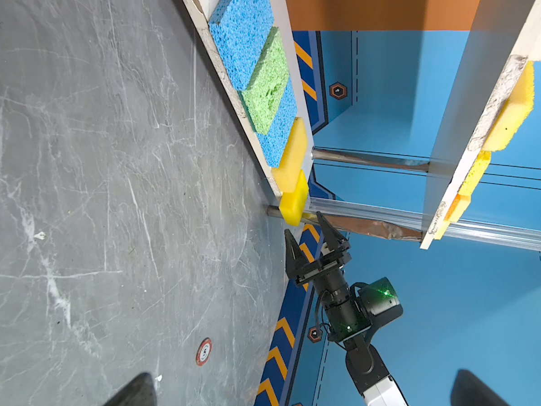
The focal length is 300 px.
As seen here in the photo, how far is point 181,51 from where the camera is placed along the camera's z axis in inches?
14.92

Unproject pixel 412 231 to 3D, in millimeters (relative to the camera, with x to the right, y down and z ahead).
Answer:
(280, 52, 565)

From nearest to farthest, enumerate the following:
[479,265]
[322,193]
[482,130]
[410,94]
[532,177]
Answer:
[482,130] → [410,94] → [532,177] → [479,265] → [322,193]

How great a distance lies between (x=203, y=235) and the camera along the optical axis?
46.6 centimetres

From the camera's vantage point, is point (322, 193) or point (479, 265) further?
point (322, 193)

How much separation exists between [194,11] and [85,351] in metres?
0.319

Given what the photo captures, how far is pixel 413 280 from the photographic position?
2.948 feet

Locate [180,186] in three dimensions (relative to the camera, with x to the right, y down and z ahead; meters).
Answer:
(-0.111, -0.019, 0.404)

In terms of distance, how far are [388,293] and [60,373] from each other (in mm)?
440

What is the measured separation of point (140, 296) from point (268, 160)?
24.3cm

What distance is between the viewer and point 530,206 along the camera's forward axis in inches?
30.83

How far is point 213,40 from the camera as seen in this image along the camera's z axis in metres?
0.322

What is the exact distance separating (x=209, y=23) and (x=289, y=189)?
285mm

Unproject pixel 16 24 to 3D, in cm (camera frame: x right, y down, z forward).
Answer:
(-16.9, -11.2, 23.1)

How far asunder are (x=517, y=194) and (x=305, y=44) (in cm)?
67.9

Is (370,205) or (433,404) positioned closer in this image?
(433,404)

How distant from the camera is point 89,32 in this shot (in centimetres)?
27.6

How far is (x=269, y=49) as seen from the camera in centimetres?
39.2

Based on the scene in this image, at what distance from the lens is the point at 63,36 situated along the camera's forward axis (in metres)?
0.258

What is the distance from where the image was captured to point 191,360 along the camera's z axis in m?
0.480

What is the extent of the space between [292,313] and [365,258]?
0.293 meters

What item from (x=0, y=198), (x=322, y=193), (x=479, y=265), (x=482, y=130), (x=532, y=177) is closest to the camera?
(x=0, y=198)

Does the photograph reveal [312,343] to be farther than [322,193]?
No
